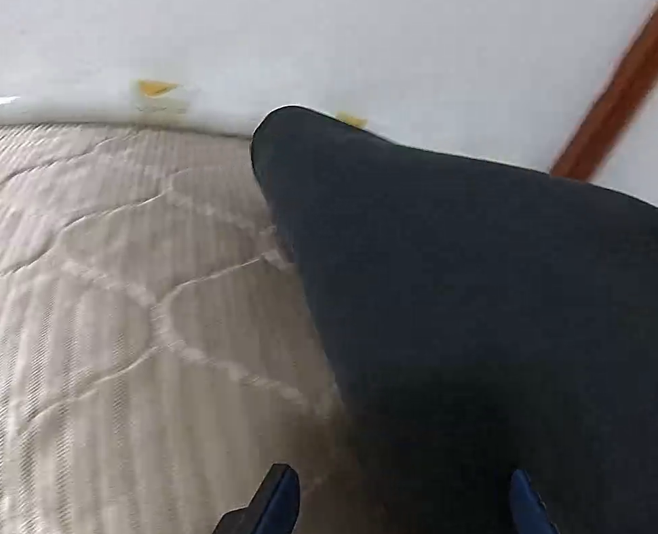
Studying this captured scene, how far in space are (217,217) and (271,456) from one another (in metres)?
0.194

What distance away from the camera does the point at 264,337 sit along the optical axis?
8.85 inches

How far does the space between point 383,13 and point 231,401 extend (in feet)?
1.661

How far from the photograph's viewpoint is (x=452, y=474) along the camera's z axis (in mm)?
108

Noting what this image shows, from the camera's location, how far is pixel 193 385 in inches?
7.29

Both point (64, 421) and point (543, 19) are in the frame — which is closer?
point (64, 421)

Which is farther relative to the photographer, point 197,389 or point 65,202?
point 65,202

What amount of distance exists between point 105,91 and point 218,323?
1.084 feet

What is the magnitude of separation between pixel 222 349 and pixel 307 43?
42.5 cm

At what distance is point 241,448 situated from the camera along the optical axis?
166 millimetres

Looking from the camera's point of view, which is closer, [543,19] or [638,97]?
[543,19]

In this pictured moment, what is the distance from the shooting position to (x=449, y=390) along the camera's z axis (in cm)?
12.4

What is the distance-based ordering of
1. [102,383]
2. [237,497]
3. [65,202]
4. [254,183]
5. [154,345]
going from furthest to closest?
1. [254,183]
2. [65,202]
3. [154,345]
4. [102,383]
5. [237,497]

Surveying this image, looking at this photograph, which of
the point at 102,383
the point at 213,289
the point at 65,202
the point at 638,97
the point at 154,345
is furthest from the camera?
the point at 638,97

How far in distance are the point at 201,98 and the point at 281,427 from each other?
0.386 m

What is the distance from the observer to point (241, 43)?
0.452m

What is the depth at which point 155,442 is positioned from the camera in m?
0.155

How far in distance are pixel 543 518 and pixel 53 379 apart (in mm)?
201

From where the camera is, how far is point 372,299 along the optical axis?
0.503 feet

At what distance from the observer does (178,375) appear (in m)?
0.187

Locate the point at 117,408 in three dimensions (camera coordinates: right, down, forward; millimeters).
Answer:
(-97, 56, 162)

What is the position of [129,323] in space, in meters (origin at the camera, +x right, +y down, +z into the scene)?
(-0.106, 0.024, 0.202)

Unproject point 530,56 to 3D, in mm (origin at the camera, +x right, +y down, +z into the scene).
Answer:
(299, -365, 564)
